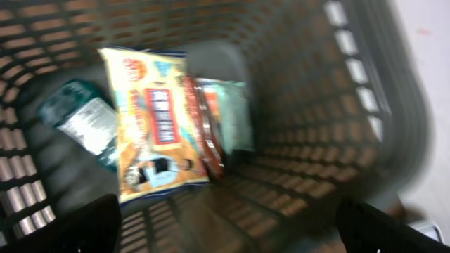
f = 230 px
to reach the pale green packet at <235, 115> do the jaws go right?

yes

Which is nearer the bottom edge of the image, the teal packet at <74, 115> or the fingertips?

The fingertips are nearer the bottom of the image than the teal packet at <74, 115>.

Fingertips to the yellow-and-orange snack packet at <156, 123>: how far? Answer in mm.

251 mm, roughly.

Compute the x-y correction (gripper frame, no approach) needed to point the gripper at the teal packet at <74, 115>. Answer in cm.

The alignment correction needed for the teal packet at <74, 115> in the gripper's frame is 21.0 cm to the left and 5.1 cm down.

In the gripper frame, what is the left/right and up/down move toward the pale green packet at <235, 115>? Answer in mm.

It's 16 mm to the right and 83 mm down in the gripper's frame.

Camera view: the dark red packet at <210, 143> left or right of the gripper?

That's left.

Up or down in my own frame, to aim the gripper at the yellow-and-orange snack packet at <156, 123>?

It's down in the gripper's frame.

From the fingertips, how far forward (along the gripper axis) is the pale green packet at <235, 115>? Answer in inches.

11.4 in.

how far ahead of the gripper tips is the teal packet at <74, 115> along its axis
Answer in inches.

Still 8.5 in.

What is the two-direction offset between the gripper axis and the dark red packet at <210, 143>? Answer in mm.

The in-plane displacement from the gripper axis to the dark red packet at <210, 143> amounts to 25 mm to the left and 110 mm down.

